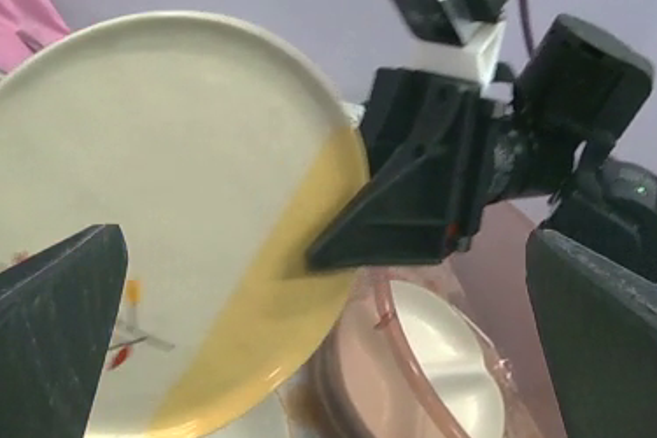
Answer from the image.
Input: In 3D, how far are the fingertips from the plate located at <177, 127> in millimeters?
Output: roughly 175 mm
